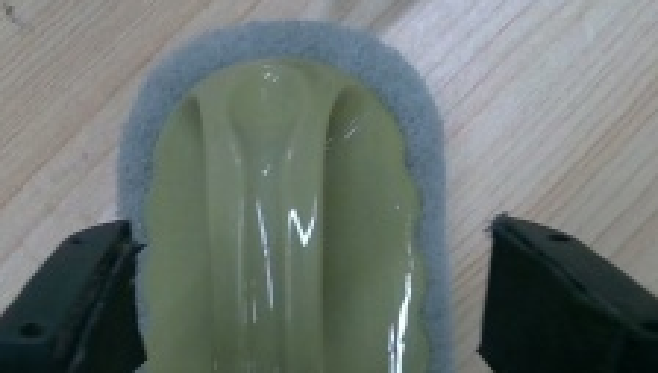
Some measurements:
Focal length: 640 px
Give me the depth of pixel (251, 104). approx. 12.7 cm
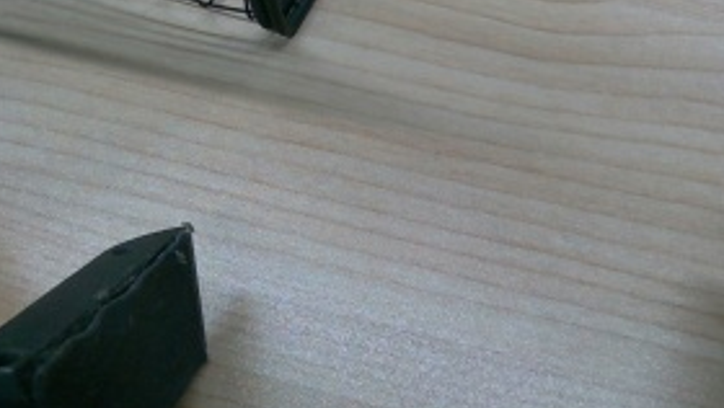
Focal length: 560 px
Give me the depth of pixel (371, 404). approx. 9.3 cm
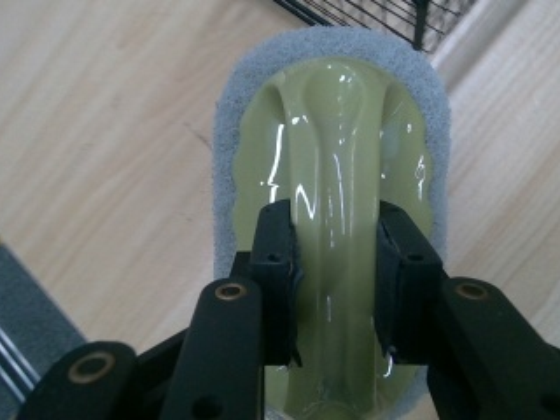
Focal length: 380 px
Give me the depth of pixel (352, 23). approx. 22.0 cm
